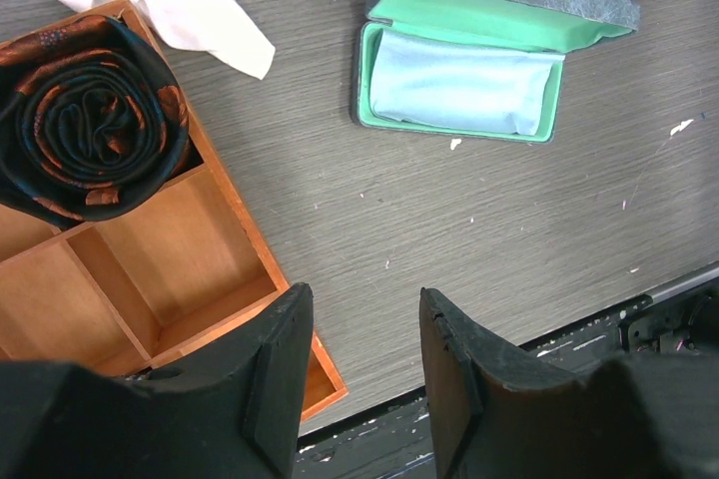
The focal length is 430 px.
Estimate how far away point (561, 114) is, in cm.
35.4
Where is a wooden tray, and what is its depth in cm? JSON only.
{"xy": [108, 294], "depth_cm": 23.6}
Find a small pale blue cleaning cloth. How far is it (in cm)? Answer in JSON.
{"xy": [446, 85], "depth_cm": 31.2}
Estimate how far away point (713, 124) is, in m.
0.41
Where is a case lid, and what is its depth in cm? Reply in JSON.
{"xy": [555, 25], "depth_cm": 27.1}
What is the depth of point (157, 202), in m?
0.27
